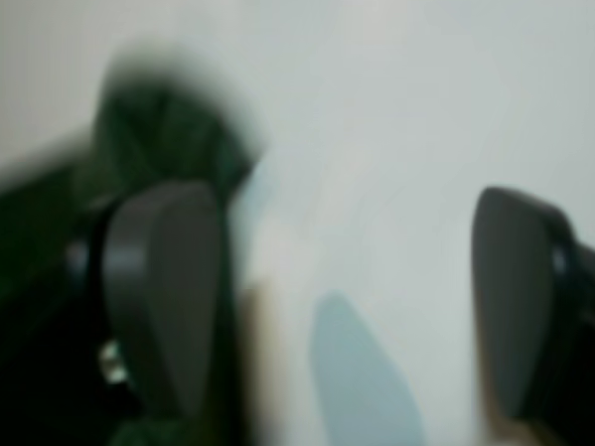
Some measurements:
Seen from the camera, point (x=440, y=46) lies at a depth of 5.0 inches.
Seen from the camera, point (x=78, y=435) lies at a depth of 3.0 inches.
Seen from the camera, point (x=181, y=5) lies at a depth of 7.1 inches.
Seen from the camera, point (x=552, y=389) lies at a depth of 3.1 inches.
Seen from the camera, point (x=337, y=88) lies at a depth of 5.7 inches.
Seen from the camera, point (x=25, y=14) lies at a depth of 9.7 inches.
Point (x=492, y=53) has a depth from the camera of 4.7 inches.
